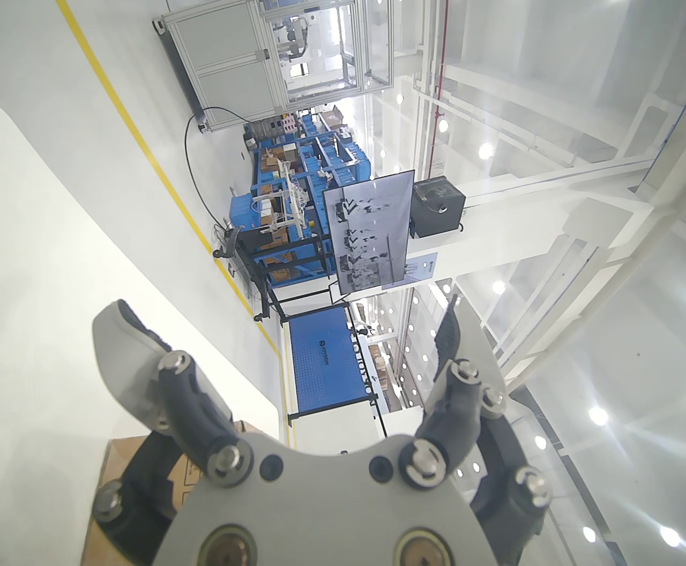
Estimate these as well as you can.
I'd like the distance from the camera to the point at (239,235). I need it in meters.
About 2.455 m.
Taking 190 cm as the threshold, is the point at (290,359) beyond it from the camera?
Yes.
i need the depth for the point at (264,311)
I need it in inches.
About 116.2 in.
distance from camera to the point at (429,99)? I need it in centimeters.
About 493.0 cm.
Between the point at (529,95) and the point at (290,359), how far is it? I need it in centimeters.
About 544.7 cm.
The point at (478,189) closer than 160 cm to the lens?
No.
